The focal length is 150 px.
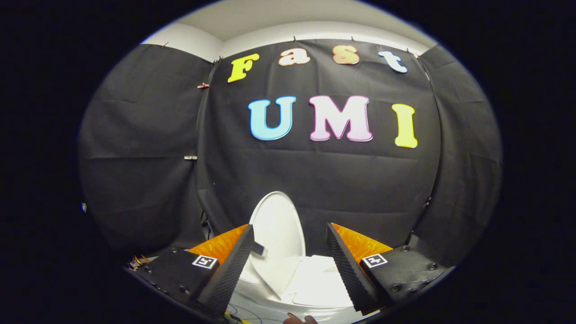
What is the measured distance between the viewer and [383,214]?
2.543ft

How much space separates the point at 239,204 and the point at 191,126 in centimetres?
87.4

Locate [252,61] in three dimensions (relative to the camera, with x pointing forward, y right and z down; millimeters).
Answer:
(902, -344, -1031)

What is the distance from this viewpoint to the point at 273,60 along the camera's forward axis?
85.7 cm

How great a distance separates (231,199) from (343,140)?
1038 mm

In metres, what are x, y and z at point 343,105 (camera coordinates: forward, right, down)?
(0.774, 0.309, -0.408)

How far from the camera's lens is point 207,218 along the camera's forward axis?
123.3cm

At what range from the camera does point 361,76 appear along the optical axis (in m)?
0.705

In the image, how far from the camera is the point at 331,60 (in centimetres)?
74.2

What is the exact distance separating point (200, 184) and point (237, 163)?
513 millimetres

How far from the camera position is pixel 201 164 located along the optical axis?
1.127 m

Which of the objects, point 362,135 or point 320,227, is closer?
point 362,135

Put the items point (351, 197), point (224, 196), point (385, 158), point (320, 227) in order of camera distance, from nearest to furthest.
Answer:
1. point (385, 158)
2. point (351, 197)
3. point (320, 227)
4. point (224, 196)

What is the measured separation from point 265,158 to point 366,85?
0.892m

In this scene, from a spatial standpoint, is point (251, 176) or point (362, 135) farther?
point (251, 176)

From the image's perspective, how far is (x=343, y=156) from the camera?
81.7 centimetres

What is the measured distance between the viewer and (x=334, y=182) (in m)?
0.858
